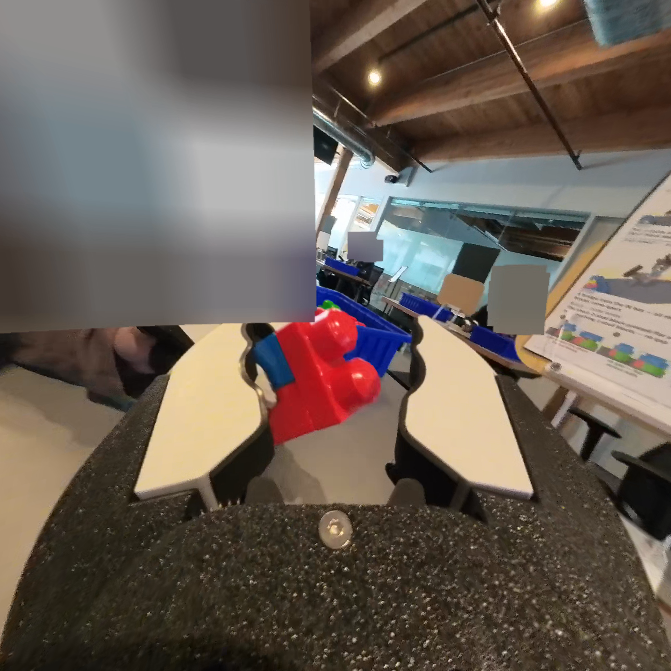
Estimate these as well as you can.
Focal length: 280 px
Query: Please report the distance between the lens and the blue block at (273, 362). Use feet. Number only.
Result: 0.6
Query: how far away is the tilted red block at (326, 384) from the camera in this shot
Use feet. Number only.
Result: 0.5
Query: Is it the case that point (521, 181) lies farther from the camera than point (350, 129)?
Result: Nope
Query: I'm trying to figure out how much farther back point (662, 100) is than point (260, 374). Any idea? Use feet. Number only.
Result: 8.3
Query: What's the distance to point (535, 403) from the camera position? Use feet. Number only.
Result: 10.8
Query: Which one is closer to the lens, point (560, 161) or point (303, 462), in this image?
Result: point (303, 462)
